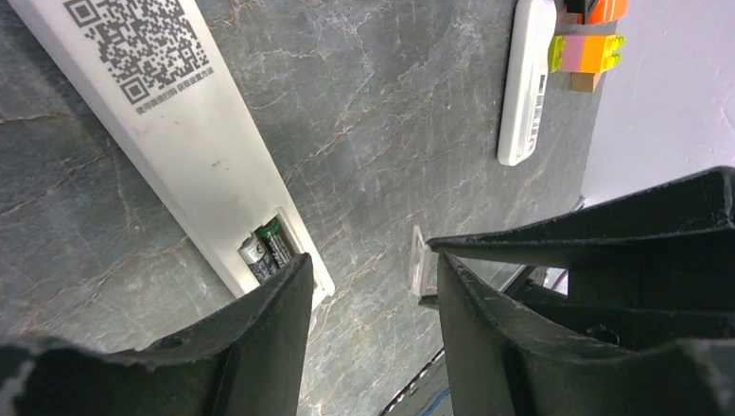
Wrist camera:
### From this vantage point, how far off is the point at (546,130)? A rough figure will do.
0.44 m.

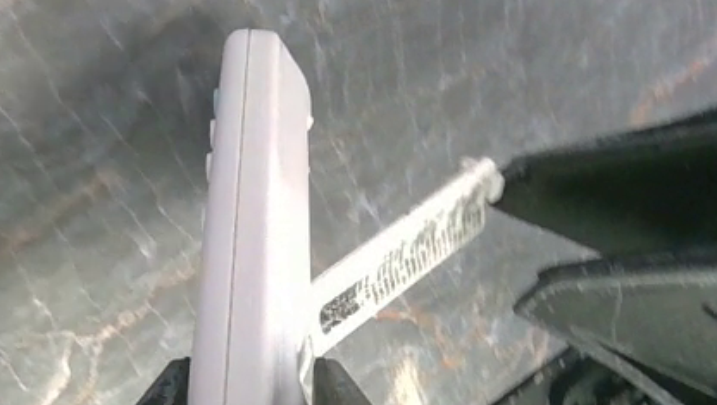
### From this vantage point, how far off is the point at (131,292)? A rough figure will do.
0.20 m.

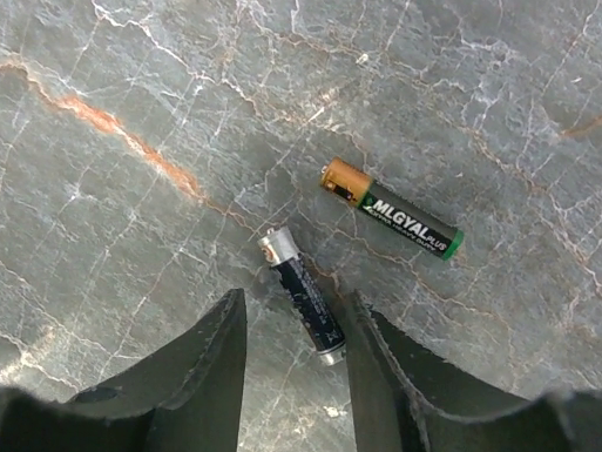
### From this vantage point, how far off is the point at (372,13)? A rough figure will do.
0.14 m.

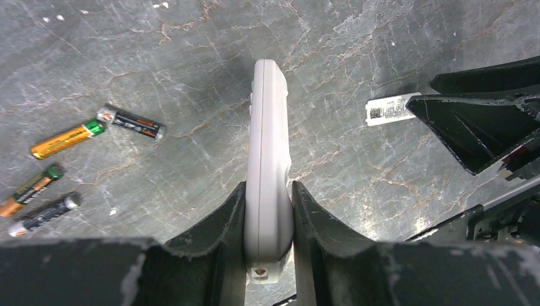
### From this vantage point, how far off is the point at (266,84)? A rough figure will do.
0.16 m.

